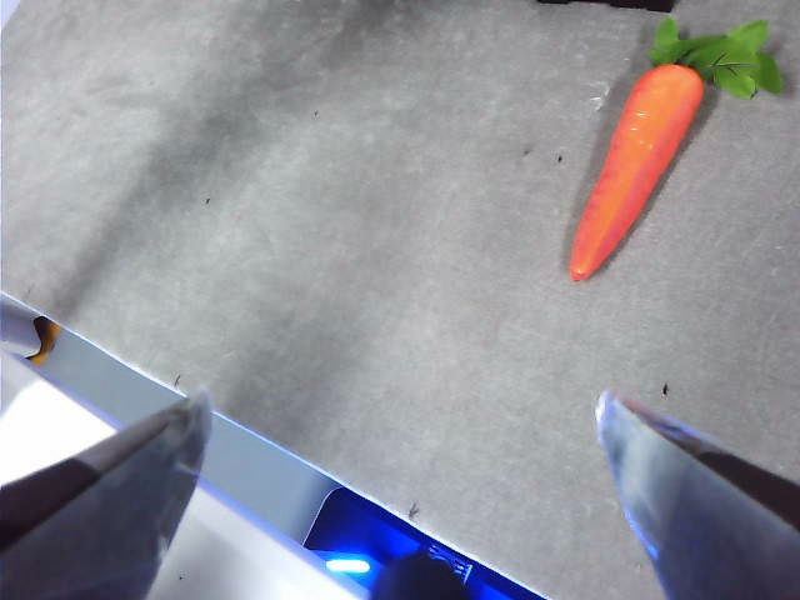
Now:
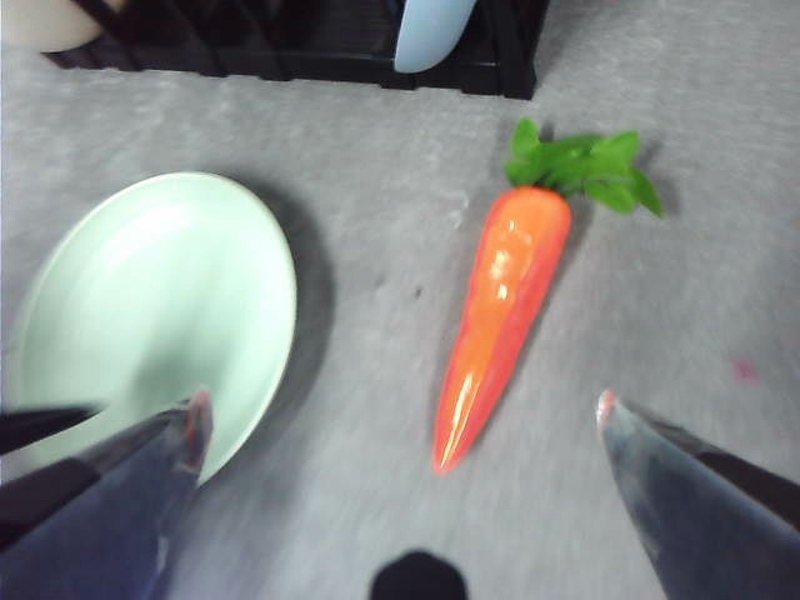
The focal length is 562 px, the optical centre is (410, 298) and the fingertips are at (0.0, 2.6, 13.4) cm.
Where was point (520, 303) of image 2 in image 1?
[655, 154]
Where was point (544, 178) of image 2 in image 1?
[684, 57]
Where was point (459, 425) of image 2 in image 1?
[592, 247]
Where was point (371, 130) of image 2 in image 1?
[527, 35]
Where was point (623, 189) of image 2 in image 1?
[747, 75]
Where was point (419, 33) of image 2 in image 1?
out of view
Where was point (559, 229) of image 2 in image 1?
[693, 99]
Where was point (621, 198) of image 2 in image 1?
[744, 84]
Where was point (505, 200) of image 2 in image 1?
[649, 74]
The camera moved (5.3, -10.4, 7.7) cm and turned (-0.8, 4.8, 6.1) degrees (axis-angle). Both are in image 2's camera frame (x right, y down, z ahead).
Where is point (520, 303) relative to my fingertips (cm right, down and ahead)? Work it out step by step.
Match in image 1: (655, 154)
Lens distortion: small
Corrected for the turn = (655, 154) rotated by (0.8, -4.8, -6.1) degrees = (585, 128)
Parallax in y = 128 - 303 = -175 px
Pixels from centre = 128 - 298 = -170 px
Depth = (focal length · move down - pixels from centre · move ahead) / parallax = (562 · (-10.4) - (-170) · 7.7) / (-175) = (-5844.8 - (-1309)) / (-175) = -4535.8 / (-175) = 25.9 cm
Right of the camera = (x - centre x) · depth / focal length = (520 - 410) · 25.9 / 562 = 5.1 cm
Down from the camera = (y - centre y) · depth / focal length = (303 - 298) · 25.9 / 562 = 0.2 cm
Offset = (right, down, depth) - fingertips = (5.1, 0.2, 25.9) - (0.0, 2.6, 13.4) = (5.1, -2.4, 12.5) cm
Is that point where the fingertips would close? no
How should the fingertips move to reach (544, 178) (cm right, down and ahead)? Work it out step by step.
Match in image 1: (684, 57)
Lens distortion: small
Corrected for the turn = (684, 57) rotated by (0.8, -4.8, -6.1) degrees = (603, 32)
Parallax in y = 32 - 178 = -146 px
Pixels from centre = 32 - 298 = -266 px
Depth = (focal length · move down - pixels from centre · move ahead) / parallax = (562 · (-10.4) - (-266) · 7.7) / (-146) = (-5844.8 - (-2048.2)) / (-146) = -3796.6 / (-146) = 26.0 cm
Right of the camera = (x - centre x) · depth / focal length = (544 - 410) · 26.0 / 562 = 6.2 cm
Down from the camera = (y - centre y) · depth / focal length = (178 - 298) · 26.0 / 562 = -5.6 cm
Offset = (right, down, depth) - fingertips = (6.2, -5.6, 26.0) - (0.0, 2.6, 13.4) = (6.2, -8.2, 12.6) cm
Is that point where the fingertips would close? no
